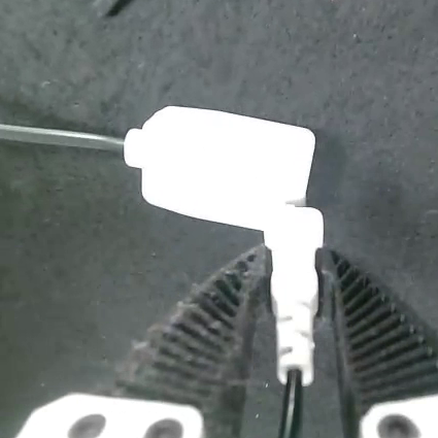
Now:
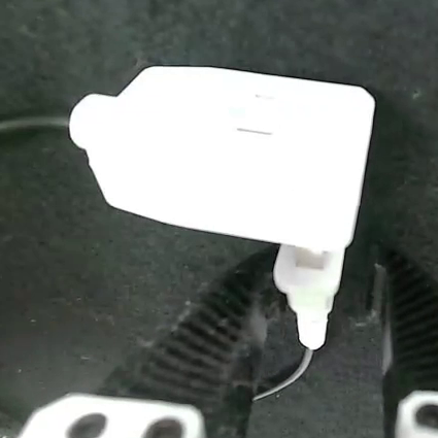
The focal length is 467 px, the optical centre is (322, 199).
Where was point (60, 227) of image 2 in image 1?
[60, 284]
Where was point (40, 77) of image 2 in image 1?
[37, 168]
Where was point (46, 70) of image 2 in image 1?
[41, 162]
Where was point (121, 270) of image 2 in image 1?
[109, 313]
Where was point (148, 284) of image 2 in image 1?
[132, 321]
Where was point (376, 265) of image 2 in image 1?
on the gripper
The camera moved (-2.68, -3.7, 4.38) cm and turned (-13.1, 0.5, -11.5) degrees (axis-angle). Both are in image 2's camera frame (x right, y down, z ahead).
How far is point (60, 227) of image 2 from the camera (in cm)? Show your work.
In image 1: (60, 284)
Lens distortion: small
Corrected for the turn = (60, 284) rotated by (13.1, -0.5, 11.5) degrees = (54, 123)
Shift in y = 123 - 227 = -104 px
Pixels from centre = 123 - 199 = -76 px
Depth = (focal length * move down - pixels from centre * move ahead) / shift = (467 * (-3.7) - (-76) * 4.38) / (-104) = (-1727.9 - (-332.88)) / (-104) = -1395.02 / (-104) = 13.4 cm
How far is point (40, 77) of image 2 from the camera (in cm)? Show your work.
In image 1: (37, 168)
Lens distortion: small
Corrected for the turn = (37, 168) rotated by (13.1, -0.5, 11.5) degrees = (38, -4)
Shift in y = -4 - 77 = -81 px
Pixels from centre = -4 - 199 = -203 px
Depth = (focal length * move down - pixels from centre * move ahead) / shift = (467 * (-3.7) - (-203) * 4.38) / (-81) = (-1727.9 - (-889.14)) / (-81) = -838.76 / (-81) = 10.4 cm
